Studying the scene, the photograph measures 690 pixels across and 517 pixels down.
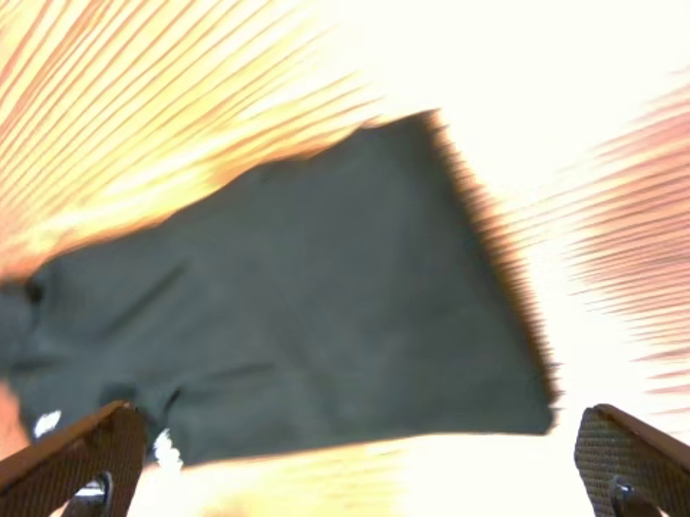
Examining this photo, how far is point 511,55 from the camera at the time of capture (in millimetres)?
179

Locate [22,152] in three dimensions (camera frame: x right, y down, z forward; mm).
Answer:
(-232, -76, 341)

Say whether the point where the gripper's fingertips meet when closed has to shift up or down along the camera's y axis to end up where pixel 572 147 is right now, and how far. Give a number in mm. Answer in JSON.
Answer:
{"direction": "up", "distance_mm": 78}

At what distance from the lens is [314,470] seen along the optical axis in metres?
0.311

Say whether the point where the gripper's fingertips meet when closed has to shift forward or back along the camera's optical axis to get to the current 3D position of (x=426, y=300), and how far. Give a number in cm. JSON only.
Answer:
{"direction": "forward", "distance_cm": 13.7}

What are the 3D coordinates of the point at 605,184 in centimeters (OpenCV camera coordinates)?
(10.3, -2.9, 17.9)

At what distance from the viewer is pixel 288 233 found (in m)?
0.256

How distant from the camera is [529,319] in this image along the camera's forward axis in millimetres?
211

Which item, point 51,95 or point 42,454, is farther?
point 51,95

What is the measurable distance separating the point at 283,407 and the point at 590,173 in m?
0.223

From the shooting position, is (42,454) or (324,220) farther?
(324,220)

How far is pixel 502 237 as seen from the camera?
0.670ft

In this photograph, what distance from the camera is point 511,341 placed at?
21.8cm

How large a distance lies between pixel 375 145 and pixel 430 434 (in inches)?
6.27

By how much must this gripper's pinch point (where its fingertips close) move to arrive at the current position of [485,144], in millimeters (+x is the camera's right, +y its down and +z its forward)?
(56, -83, 100)

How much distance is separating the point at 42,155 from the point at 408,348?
285 millimetres

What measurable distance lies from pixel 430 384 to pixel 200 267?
0.156 meters

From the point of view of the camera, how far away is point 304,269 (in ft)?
0.852

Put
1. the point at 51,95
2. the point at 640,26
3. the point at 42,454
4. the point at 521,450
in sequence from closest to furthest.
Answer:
the point at 42,454
the point at 640,26
the point at 521,450
the point at 51,95

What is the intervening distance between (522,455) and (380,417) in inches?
3.11

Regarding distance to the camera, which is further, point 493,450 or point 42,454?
point 493,450

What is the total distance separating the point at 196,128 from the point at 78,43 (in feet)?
0.320

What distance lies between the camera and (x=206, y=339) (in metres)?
0.303

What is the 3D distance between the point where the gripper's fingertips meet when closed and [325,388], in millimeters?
192

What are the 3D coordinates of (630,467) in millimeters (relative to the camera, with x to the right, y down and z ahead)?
(48, 35, 76)

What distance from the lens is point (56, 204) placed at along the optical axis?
34.1cm

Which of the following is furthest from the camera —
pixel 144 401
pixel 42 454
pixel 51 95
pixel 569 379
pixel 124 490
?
pixel 144 401
